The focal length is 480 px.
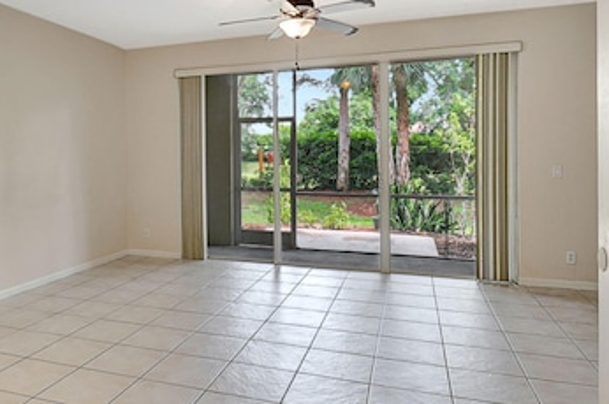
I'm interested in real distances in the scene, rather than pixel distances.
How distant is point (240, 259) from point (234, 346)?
10.3 ft

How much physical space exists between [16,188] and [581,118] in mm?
5750

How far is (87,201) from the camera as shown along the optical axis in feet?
18.4

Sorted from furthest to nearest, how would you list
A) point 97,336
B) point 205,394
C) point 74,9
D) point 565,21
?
point 565,21
point 74,9
point 97,336
point 205,394

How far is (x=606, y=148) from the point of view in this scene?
1997 mm

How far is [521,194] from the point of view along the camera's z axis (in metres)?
5.64

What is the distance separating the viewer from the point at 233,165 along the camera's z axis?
731 centimetres

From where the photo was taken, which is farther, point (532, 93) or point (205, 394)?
point (532, 93)

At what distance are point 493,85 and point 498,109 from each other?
0.27 metres

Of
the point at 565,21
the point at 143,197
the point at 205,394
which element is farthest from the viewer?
the point at 143,197

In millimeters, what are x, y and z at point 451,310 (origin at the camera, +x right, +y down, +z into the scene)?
(1243, 958, 4695)

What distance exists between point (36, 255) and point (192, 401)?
3.09m

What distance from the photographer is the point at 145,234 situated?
21.5ft

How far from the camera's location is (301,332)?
3928 mm

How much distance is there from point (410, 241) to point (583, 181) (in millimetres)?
2016

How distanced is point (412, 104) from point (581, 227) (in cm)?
214

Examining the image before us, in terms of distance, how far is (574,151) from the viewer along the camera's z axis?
5493 mm

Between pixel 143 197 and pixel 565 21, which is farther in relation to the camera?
pixel 143 197

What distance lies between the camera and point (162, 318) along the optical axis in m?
4.06

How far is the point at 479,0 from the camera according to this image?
512cm

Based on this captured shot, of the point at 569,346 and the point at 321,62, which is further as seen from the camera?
the point at 321,62

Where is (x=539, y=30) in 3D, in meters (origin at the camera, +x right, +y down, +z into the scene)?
(2.32, -1.77, 5.49)

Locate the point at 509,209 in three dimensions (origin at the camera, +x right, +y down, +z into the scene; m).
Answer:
(2.09, 0.07, 5.68)
